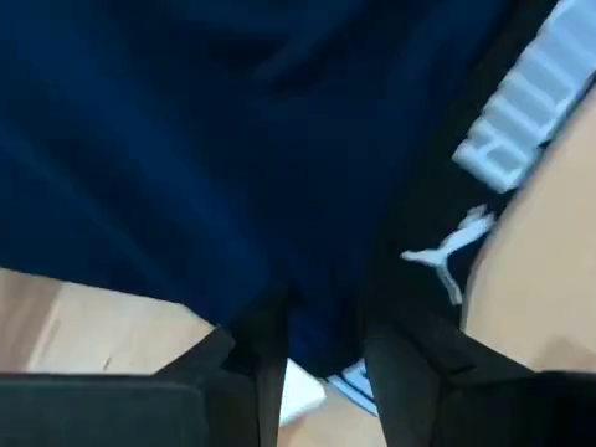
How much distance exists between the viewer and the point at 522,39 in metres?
0.13

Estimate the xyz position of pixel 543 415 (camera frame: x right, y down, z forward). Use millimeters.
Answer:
(25, 19, 40)

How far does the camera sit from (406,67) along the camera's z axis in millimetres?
125

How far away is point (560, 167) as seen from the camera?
0.15 meters

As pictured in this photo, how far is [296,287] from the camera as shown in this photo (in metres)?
0.14

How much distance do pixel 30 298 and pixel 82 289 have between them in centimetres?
1.7

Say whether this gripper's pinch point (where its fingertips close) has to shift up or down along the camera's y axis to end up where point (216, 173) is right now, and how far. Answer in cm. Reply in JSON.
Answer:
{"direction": "up", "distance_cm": 3.6}

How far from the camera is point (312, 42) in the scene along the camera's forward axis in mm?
118

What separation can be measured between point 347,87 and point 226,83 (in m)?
0.04

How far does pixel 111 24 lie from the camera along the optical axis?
11.0 cm

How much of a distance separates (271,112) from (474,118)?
6.7 centimetres

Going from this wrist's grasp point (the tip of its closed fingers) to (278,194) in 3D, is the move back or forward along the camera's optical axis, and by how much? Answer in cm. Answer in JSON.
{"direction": "forward", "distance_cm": 2.3}

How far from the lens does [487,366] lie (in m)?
0.06

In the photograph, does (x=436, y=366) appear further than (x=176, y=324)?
No

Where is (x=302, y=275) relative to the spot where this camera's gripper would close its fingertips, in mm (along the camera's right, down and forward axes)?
(-7, -3, 28)

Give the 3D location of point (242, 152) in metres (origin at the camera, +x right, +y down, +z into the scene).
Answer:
(-0.017, -0.022, 0.127)

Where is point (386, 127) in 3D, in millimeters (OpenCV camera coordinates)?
(28, -31, 130)

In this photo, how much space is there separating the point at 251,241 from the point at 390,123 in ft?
0.19

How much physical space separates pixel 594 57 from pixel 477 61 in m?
0.04

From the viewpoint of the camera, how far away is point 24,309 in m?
0.13

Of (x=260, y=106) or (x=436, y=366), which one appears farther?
(x=260, y=106)

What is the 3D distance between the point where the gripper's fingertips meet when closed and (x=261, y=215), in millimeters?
38

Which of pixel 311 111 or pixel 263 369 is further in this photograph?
pixel 311 111

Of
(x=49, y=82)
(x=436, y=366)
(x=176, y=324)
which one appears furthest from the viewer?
(x=176, y=324)

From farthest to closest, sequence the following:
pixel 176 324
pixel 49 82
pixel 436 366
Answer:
pixel 176 324
pixel 49 82
pixel 436 366

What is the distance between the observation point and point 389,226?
0.14 m
